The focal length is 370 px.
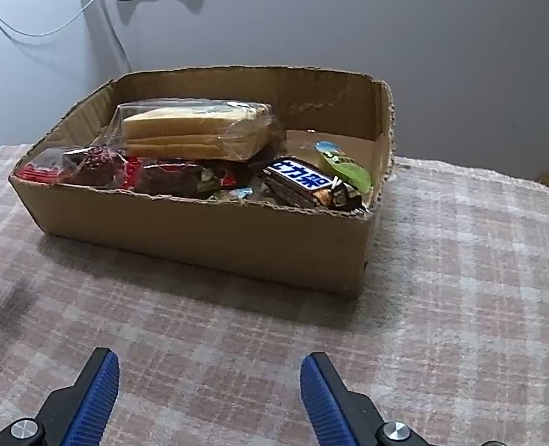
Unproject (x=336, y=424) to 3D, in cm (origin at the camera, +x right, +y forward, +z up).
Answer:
(1.7, 8.1, -4.8)

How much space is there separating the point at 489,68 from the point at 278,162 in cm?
56.1

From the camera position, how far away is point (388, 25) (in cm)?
56.7

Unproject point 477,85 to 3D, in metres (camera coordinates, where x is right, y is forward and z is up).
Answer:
(0.388, 0.588, 0.262)

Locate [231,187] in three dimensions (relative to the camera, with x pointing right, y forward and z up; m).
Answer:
(-0.029, 0.251, 0.025)

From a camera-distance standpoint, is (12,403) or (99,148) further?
(99,148)

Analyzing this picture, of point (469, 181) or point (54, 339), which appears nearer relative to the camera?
point (54, 339)

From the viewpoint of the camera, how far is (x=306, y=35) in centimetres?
62.1

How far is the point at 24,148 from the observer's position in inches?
14.88

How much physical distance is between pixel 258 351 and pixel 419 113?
2.074ft

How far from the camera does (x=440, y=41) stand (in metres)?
0.558

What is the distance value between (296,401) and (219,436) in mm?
40

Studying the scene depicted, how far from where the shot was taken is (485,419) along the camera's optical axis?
144mm

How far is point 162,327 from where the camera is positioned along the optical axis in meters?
0.196

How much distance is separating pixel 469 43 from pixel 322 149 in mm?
515

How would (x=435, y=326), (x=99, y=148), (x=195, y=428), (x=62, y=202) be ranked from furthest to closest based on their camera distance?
1. (x=99, y=148)
2. (x=62, y=202)
3. (x=435, y=326)
4. (x=195, y=428)

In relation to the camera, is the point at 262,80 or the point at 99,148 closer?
the point at 99,148

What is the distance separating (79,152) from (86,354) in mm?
131

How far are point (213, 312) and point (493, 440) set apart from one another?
0.552 feet

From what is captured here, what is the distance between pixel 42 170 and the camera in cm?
20.6

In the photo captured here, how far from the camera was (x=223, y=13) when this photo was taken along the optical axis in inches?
24.39

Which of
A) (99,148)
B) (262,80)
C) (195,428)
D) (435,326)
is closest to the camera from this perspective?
(195,428)

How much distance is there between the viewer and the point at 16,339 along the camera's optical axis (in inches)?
7.46
